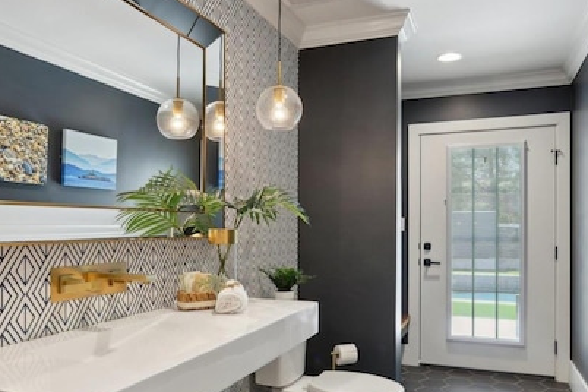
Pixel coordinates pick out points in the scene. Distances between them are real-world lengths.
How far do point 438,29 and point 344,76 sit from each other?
67cm

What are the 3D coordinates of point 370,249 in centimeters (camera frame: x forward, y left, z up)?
(295, -47, -33)

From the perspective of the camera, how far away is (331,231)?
10.1ft

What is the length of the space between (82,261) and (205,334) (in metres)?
0.46

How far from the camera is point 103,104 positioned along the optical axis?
171 cm

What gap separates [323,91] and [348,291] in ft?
4.17

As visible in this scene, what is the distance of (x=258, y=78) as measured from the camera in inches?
106

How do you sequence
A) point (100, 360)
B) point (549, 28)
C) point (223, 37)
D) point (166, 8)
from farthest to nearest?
point (549, 28), point (223, 37), point (166, 8), point (100, 360)

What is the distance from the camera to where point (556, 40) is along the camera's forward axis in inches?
131

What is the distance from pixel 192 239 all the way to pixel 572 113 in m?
3.22

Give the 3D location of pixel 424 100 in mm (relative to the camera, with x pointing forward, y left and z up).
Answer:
(4388, -1159, 837)

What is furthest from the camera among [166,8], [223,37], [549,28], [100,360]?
[549,28]

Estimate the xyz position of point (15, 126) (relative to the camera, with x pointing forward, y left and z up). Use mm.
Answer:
(1384, 770, 188)

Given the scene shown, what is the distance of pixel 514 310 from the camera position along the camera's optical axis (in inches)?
156

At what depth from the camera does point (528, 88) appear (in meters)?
4.04

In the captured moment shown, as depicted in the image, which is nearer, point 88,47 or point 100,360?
point 100,360

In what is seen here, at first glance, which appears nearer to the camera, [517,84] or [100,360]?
[100,360]

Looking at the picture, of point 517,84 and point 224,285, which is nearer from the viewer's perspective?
point 224,285

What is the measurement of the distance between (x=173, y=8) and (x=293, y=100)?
0.60 m

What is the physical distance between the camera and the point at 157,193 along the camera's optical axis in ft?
6.23

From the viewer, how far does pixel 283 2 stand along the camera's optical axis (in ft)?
9.21

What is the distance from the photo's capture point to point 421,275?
425 centimetres

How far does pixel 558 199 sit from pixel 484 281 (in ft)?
2.85
